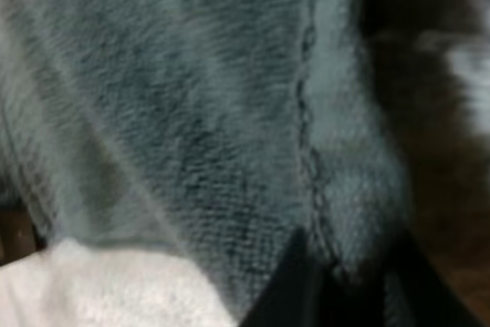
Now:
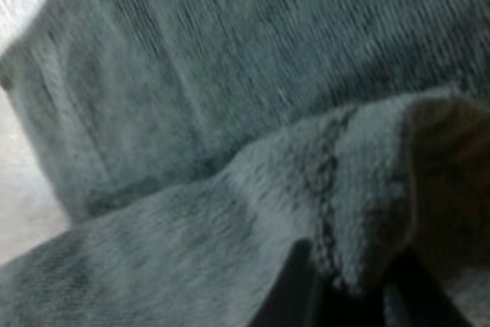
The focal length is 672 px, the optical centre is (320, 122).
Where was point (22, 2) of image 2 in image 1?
out of view
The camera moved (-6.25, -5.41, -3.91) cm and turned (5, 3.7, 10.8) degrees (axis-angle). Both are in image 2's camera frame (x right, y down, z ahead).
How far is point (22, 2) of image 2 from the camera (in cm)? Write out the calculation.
In image 1: out of view, so can't triangulate
Depth ~ 31.6 cm
